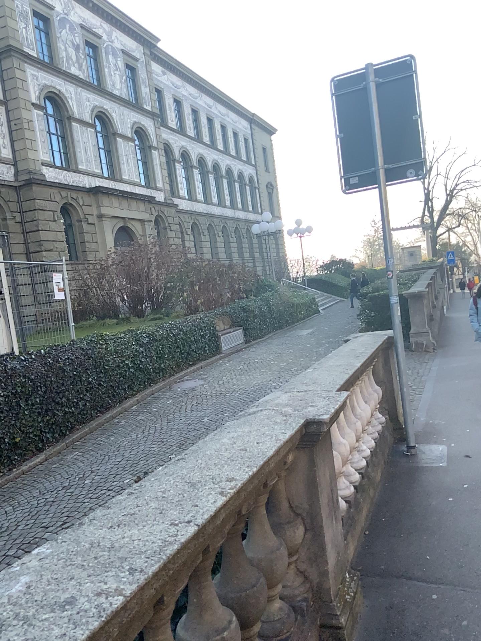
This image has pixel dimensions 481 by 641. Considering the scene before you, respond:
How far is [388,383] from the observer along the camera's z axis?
4.89 meters

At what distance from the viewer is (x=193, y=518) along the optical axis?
49.5 inches

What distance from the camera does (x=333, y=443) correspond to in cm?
269

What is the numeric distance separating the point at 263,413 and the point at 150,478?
78cm

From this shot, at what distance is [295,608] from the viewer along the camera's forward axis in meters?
2.19

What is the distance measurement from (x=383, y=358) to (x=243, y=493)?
3363 mm

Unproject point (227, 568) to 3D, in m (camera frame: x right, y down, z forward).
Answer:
(-0.04, 0.85, 1.77)

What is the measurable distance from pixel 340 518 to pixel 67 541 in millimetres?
2126

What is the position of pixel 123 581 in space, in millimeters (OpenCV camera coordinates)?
(-221, 507, 1008)

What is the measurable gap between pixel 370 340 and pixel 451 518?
140 centimetres

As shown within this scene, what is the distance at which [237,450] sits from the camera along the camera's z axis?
177cm

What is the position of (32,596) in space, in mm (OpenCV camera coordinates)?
(-373, 509, 958)

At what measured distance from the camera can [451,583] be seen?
273 cm

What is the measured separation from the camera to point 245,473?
61.5 inches

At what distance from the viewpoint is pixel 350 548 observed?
2969 millimetres

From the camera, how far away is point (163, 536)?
1.17m
